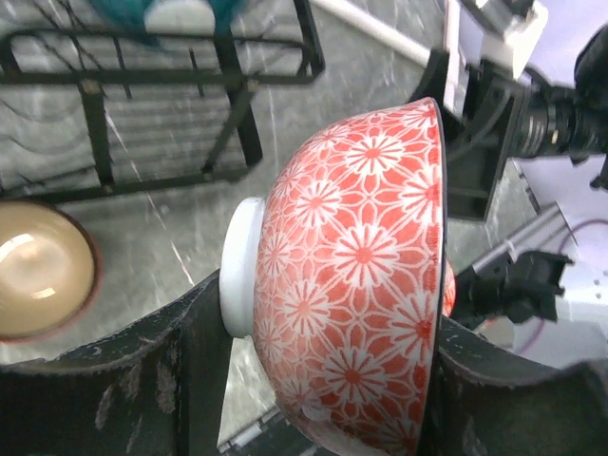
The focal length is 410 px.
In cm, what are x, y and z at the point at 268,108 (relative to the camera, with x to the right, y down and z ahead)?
(-4.6, -15.8, 54.8)

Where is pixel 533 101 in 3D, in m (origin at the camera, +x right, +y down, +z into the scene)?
(0.176, -0.097, 0.302)

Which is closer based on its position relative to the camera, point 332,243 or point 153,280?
point 332,243

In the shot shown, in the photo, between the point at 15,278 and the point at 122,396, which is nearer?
the point at 122,396

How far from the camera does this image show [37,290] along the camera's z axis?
1.243 ft

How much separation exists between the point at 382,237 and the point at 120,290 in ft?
1.34

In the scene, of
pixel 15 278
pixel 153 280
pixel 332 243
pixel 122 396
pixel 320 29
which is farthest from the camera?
pixel 320 29

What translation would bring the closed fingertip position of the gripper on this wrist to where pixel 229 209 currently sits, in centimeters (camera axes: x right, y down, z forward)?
(-9.1, -4.1, 34.9)

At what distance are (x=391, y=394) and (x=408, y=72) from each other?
675 mm

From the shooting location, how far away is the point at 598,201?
2.260 feet

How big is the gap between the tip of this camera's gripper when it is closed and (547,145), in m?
0.27

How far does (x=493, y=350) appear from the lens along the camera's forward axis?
0.08m

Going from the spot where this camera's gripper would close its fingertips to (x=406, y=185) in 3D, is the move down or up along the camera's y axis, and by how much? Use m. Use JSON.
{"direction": "up", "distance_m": 0.027}

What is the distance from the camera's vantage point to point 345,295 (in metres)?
0.09

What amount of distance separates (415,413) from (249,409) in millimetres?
418

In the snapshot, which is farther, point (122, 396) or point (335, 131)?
point (335, 131)

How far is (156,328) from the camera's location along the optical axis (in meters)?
0.09

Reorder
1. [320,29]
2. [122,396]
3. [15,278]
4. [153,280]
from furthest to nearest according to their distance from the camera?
1. [320,29]
2. [153,280]
3. [15,278]
4. [122,396]

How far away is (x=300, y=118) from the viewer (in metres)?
0.57

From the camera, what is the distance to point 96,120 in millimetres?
276

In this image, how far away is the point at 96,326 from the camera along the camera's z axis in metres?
0.42

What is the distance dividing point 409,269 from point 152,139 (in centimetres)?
45.5

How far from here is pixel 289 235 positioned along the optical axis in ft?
0.32

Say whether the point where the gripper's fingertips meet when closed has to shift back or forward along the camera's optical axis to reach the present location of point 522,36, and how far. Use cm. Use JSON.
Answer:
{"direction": "forward", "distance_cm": 12.9}

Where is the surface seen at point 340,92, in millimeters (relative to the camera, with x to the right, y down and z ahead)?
(55, -200, 604)

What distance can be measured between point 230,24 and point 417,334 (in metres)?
0.25

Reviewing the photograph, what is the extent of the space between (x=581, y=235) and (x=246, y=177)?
63.9 centimetres
